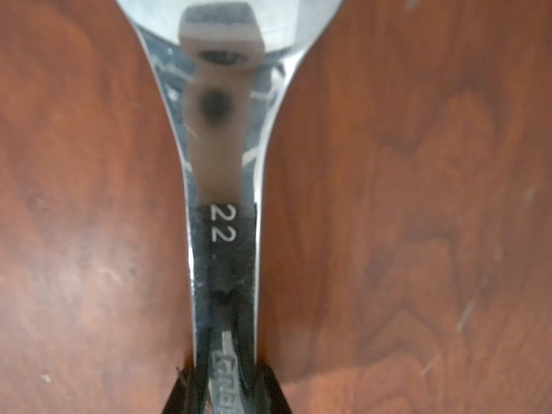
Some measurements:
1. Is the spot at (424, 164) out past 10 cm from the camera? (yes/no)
No
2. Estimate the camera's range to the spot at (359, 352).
9.3 cm
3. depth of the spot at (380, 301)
8.7 cm
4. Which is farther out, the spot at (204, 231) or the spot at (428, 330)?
The spot at (428, 330)
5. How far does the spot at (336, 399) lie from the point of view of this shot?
10.0 cm
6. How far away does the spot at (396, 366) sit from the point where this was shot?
9.8 cm
